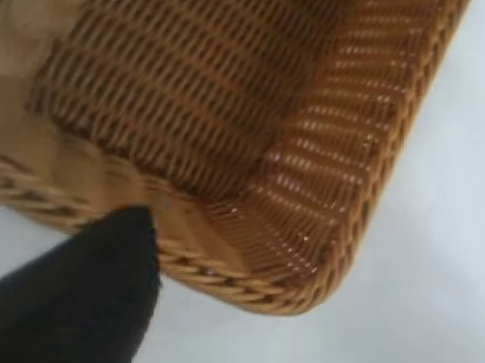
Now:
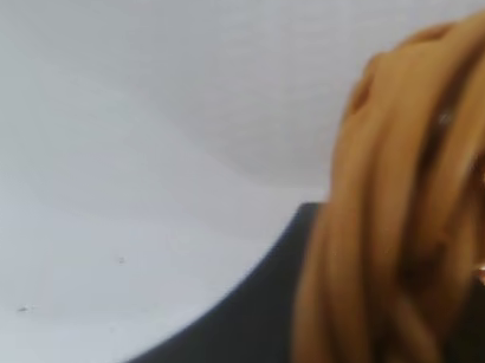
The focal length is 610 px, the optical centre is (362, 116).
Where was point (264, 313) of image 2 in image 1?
on the gripper
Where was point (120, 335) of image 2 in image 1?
out of view
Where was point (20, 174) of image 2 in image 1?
out of view
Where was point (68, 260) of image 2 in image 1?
out of view
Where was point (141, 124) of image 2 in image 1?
out of view
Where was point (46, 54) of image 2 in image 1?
out of view
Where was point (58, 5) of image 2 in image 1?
out of view
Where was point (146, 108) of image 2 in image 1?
out of view
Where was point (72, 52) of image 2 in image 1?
out of view
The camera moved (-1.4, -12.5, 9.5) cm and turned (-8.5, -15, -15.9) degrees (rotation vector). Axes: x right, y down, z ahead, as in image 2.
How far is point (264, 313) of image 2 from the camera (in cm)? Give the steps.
Match in image 1: it moves with the camera, so can't triangulate
Depth by eye ≈ 7.7 cm
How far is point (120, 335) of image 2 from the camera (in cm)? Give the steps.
Match in image 1: out of view, so can't triangulate
Depth by eye ≈ 23.5 cm
